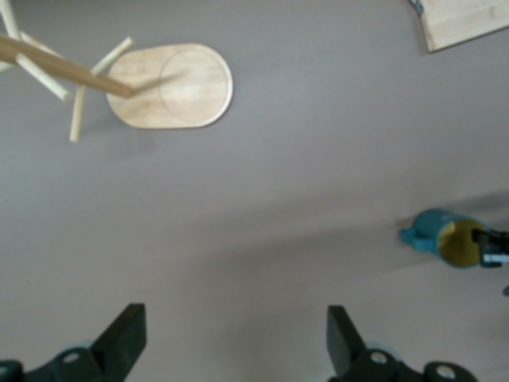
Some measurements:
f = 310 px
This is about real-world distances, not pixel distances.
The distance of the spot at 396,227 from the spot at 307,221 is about 6.3 in.
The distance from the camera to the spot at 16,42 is 11.4 in.
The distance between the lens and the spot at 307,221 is 22.0 in.
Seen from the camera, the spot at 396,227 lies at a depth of 21.8 in.
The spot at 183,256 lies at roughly 22.9 in from the camera.
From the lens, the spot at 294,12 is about 19.8 in away.
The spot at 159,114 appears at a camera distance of 21.0 in.
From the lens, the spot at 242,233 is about 22.4 in away.
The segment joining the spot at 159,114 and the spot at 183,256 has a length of 10.3 in.
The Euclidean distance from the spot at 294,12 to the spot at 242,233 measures 15.2 in.
